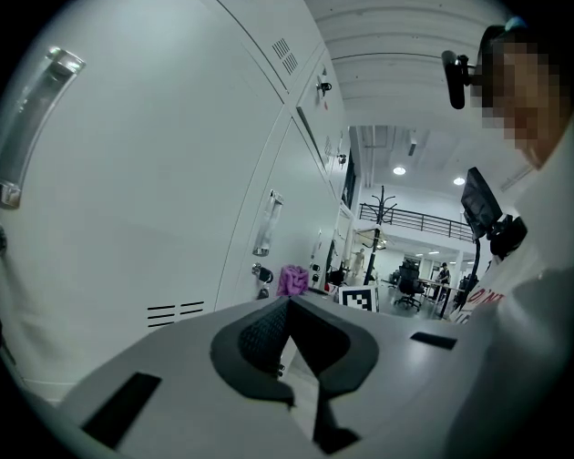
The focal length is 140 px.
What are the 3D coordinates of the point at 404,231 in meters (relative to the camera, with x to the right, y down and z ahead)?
(4.972, 0.088, 4.814)

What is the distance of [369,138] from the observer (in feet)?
11.77

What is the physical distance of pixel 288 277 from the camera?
292mm

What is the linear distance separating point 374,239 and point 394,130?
4188 millimetres

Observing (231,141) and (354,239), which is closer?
(231,141)

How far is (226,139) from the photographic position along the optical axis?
12.8 centimetres

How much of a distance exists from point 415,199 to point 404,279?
3600 mm

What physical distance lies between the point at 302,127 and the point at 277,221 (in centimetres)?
20.9

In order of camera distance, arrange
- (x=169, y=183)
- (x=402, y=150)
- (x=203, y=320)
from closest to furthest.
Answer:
1. (x=203, y=320)
2. (x=169, y=183)
3. (x=402, y=150)

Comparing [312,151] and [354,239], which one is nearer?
[312,151]

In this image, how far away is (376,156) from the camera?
13.689 ft

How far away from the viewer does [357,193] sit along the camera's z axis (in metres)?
5.71

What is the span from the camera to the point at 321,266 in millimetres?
640

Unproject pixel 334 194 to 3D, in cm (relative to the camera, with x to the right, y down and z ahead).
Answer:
(21.3, -15.7, 58.4)

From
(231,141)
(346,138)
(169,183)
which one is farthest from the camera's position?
(346,138)

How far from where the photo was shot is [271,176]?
0.21m

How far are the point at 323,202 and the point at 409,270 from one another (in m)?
4.68

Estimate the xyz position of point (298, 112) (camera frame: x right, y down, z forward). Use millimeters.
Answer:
(23, -236, 228)

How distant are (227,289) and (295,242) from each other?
195 millimetres

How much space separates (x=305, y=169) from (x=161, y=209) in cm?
28.3

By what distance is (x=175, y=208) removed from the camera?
101 mm

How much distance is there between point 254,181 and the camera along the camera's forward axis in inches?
7.04

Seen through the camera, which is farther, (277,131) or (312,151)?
(312,151)
